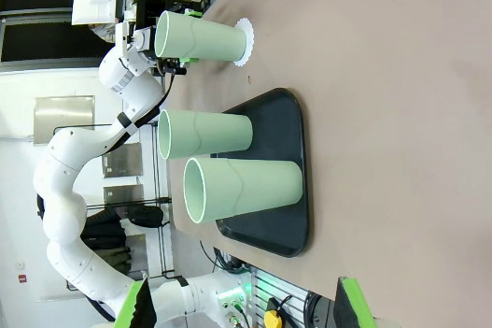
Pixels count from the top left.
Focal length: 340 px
The cup seen at (x=221, y=187) — real length? Reply in plain English.
The span of the cup seen at (x=221, y=187) along its longest direction is 171 millimetres.
For my lab report, what is the width of the cup seen at (x=221, y=187)? Reply in plain English.
The true width of the cup seen at (x=221, y=187) is 71 millimetres.
Find the depth of the cup seen at (x=221, y=187). Reply in plain English.
The depth of the cup seen at (x=221, y=187) is 416 millimetres.
